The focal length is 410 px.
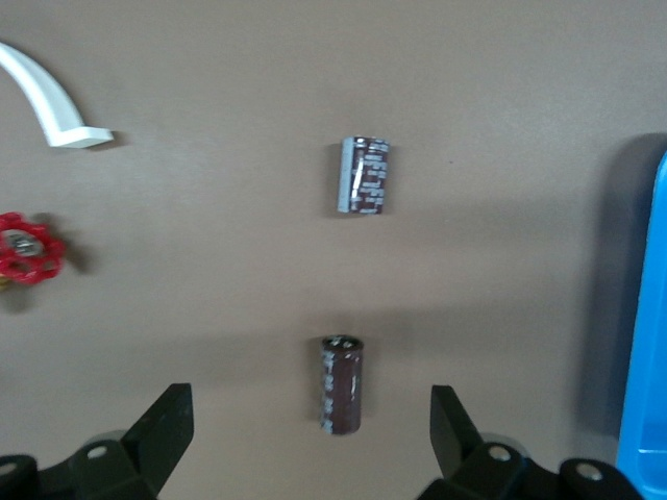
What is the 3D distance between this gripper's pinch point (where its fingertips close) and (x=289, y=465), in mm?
176

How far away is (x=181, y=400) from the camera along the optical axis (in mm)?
141

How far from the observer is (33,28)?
25.7cm

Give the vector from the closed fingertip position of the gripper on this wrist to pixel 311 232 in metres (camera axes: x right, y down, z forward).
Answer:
(-0.007, -0.077, 0.116)

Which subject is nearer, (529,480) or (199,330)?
(529,480)

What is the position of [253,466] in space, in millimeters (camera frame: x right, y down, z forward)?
(-63, 162, 307)

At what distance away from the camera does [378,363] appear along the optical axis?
0.295 metres

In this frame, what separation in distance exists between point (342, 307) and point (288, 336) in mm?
45

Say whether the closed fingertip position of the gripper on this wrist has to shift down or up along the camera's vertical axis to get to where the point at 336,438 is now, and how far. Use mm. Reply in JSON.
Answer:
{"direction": "down", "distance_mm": 77}

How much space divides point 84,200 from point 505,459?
290 millimetres

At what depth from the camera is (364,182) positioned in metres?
0.246

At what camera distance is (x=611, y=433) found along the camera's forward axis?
0.306 m

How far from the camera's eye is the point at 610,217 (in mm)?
281

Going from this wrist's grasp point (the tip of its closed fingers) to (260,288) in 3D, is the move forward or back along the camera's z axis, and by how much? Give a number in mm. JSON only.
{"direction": "forward", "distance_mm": 121}

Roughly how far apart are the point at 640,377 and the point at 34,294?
0.417m

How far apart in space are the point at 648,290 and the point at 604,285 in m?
0.035

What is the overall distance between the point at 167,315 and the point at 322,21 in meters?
0.225

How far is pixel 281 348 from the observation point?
292mm

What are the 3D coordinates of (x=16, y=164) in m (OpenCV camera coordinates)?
(-0.216, -0.061, 0.269)

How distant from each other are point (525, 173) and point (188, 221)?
0.768ft

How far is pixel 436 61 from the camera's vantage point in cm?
26.4

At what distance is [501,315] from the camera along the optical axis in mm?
290

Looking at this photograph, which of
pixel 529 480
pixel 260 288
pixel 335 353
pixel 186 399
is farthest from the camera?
pixel 260 288

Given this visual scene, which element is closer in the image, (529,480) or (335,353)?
(529,480)

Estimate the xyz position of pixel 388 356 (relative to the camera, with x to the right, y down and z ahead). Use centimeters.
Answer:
(3.7, 7.5, 29.5)

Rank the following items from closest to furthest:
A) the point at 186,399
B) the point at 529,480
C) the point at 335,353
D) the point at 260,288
1. the point at 529,480
2. the point at 186,399
3. the point at 335,353
4. the point at 260,288

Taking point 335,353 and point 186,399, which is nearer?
point 186,399
